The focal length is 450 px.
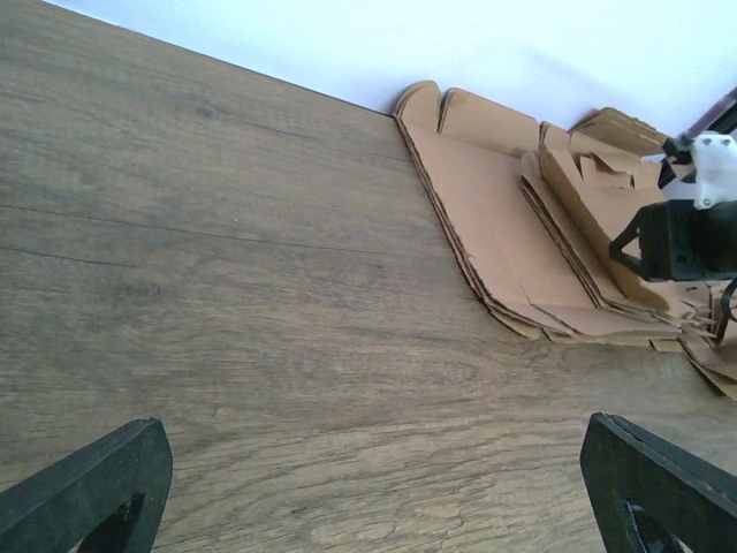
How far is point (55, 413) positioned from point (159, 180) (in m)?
0.166

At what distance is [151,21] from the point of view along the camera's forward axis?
0.420m

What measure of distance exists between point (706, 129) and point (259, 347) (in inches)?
32.82

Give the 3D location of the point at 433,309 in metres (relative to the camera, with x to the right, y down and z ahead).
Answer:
(0.047, 0.023, 0.355)

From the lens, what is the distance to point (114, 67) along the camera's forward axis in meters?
0.351

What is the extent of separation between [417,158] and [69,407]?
0.387 m

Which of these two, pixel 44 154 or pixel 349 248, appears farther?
pixel 349 248

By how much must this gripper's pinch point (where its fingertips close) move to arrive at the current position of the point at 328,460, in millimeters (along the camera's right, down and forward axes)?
(-24, 61, 145)

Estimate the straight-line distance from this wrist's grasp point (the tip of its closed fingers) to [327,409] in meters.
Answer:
0.170

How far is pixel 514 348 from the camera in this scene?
0.373m

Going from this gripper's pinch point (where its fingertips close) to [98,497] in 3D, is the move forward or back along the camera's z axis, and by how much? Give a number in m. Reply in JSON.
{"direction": "back", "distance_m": 0.023}

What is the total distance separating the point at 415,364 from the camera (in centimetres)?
31.1

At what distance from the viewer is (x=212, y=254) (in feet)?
0.939

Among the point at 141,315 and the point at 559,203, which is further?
the point at 559,203

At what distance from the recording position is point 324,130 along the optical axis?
1.447ft

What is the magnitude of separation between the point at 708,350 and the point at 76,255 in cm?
60.5

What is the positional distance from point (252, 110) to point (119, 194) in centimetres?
16.7

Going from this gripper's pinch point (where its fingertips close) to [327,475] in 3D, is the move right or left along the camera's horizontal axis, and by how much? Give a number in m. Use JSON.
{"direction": "left", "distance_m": 0.024}

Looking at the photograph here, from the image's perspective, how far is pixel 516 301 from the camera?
15.63 inches

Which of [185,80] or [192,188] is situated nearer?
[192,188]

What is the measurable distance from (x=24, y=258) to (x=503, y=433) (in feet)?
0.997

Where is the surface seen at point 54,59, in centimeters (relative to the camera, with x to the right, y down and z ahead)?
(-23.2, -16.1, 32.5)

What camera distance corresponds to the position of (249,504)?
0.684ft

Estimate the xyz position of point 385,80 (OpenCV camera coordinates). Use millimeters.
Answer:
(14, -235, 528)

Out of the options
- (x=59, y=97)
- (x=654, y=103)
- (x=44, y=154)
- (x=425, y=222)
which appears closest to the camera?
(x=44, y=154)

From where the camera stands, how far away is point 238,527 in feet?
0.659

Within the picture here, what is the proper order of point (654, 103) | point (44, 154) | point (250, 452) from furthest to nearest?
point (654, 103) > point (44, 154) > point (250, 452)
